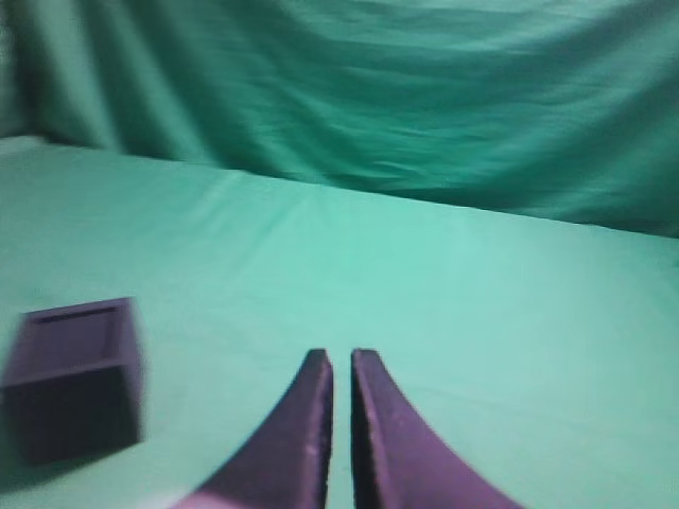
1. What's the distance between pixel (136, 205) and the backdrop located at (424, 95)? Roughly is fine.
The Euclidean distance from pixel (136, 205) to the backdrop located at (424, 95) measures 0.43 metres.
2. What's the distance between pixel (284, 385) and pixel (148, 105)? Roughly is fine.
The Euclidean distance from pixel (284, 385) to pixel (148, 105) measures 0.60 metres.
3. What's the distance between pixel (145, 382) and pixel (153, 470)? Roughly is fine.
The Euclidean distance from pixel (145, 382) to pixel (153, 470) measures 0.09 metres.
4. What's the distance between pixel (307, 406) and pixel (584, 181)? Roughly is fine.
The Euclidean distance from pixel (307, 406) to pixel (584, 181) measures 0.68 metres.
